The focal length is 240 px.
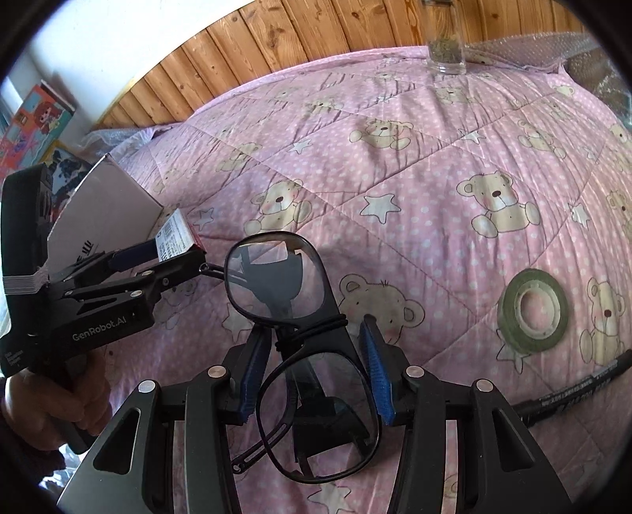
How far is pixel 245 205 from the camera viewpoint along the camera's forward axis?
0.218 metres

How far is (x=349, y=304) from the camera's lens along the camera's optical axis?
0.450 ft

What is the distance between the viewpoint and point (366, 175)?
0.184m

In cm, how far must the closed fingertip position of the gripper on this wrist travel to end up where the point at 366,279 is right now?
4.2

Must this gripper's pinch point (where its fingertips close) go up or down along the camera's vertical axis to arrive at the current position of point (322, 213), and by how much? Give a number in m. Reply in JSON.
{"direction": "up", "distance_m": 0.073}

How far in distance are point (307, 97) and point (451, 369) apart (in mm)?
381

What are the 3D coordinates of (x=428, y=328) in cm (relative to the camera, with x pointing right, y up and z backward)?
(6.1, -3.5, -11.5)

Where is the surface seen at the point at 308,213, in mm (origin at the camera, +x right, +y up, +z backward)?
(-3, 37, -184)

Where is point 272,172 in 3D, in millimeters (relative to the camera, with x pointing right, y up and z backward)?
(-41, 90, -230)

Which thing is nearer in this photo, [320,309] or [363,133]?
[320,309]

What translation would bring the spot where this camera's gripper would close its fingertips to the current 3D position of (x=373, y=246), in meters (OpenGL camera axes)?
(0.037, 0.046, -0.022)

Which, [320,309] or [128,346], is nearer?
[320,309]

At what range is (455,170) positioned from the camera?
0.514 feet

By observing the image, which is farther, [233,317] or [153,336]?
[153,336]

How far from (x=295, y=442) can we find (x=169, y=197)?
341mm

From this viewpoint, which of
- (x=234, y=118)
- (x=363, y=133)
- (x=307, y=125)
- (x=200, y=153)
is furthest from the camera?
(x=234, y=118)

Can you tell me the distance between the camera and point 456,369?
99mm

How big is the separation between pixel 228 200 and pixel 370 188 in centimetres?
14.2

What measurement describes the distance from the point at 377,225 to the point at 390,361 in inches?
3.87

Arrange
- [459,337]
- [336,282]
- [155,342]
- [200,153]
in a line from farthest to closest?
1. [200,153]
2. [155,342]
3. [336,282]
4. [459,337]

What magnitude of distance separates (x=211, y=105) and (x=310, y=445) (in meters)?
0.686

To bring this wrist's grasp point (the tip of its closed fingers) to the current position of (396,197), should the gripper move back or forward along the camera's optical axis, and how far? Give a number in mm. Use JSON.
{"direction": "forward", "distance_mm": 34}

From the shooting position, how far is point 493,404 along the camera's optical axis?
5.1cm

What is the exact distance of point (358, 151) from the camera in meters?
0.202

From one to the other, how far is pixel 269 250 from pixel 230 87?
56.1 centimetres

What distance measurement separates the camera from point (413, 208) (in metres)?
0.154

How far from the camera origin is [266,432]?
0.113 metres
